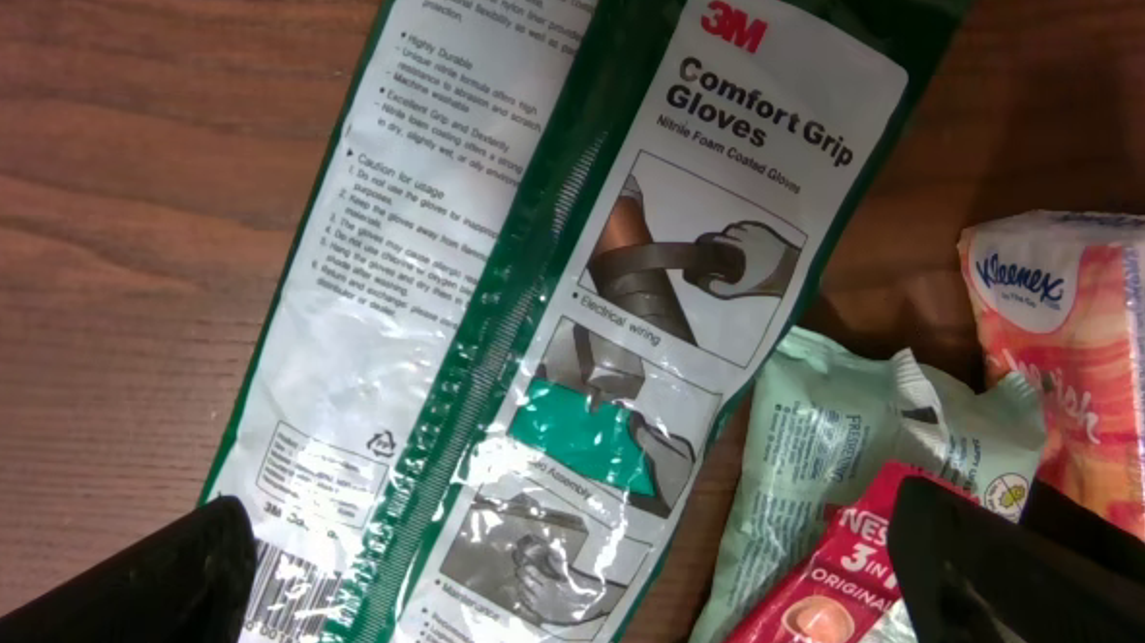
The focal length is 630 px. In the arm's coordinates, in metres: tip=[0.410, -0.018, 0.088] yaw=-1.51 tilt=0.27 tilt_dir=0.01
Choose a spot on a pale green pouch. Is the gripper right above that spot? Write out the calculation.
Pale green pouch: pixel (849, 411)
Spot straight below the gripper: (554, 394)
Error right in the picture ≈ 0.078 m
Error up in the picture ≈ -0.003 m
Picture right, in the arm's axes = (cos(yaw), sin(yaw)) = (cos(-1.51), sin(-1.51)) = (0.061, -0.998)
Picture up, in the arm's axes = (-sin(yaw), cos(yaw)) = (0.998, 0.061)
Move = error right · picture right + error up · picture up = 0.078 · (0.061, -0.998) + (-0.003) · (0.998, 0.061) = (0.002, -0.078) m
Goal = tip + move = (0.410, -0.018) + (0.002, -0.078) = (0.412, -0.096) m
Length of the move = √(0.002² + (-0.078)²) = 0.078 m
Lined up (within 0.02 m)? 0.078 ≥ 0.02, so no
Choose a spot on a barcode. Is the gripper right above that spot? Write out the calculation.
Barcode: pixel (295, 593)
Spot straight below the gripper: (554, 394)
Error right in the picture ≈ -0.078 m
Error up in the picture ≈ -0.064 m
Picture right, in the arm's axes = (cos(yaw), sin(yaw)) = (cos(-1.51), sin(-1.51)) = (0.061, -0.998)
Picture up, in the arm's axes = (-sin(yaw), cos(yaw)) = (0.998, 0.061)
Move = error right · picture right + error up · picture up = -0.078 · (0.061, -0.998) + (-0.064) · (0.998, 0.061) = (-0.069, 0.074) m
Goal = tip + move = (0.410, -0.018) + (-0.069, 0.074) = (0.341, 0.056) m
Length of the move = √((-0.069)² + 0.074²) = 0.101 m
Lined up (within 0.02 m)? 0.101 ≥ 0.02, so no
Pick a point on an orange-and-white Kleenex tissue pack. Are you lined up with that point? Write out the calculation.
Orange-and-white Kleenex tissue pack: pixel (1074, 275)
Spot straight below the gripper: (554, 394)
Error right in the picture ≈ 0.119 m
Error up in the picture ≈ 0.036 m
Picture right, in the arm's axes = (cos(yaw), sin(yaw)) = (cos(-1.51), sin(-1.51)) = (0.061, -0.998)
Picture up, in the arm's axes = (-sin(yaw), cos(yaw)) = (0.998, 0.061)
Move = error right · picture right + error up · picture up = 0.119 · (0.061, -0.998) + 0.036 · (0.998, 0.061) = (0.043, -0.117) m
Goal = tip + move = (0.410, -0.018) + (0.043, -0.117) = (0.453, -0.135) m
Length of the move = √(0.043² + (-0.117)²) = 0.125 m
Lined up (within 0.02 m)? 0.125 ≥ 0.02, so no
